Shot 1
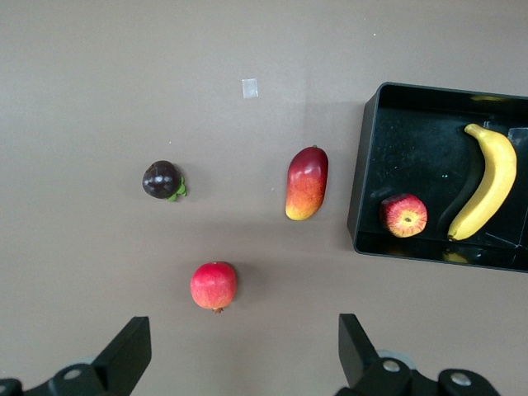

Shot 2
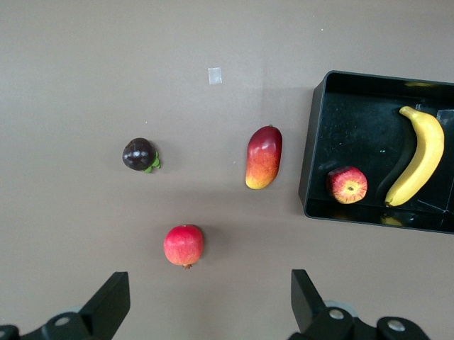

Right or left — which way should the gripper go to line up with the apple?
Right
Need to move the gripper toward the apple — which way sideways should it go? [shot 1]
Right
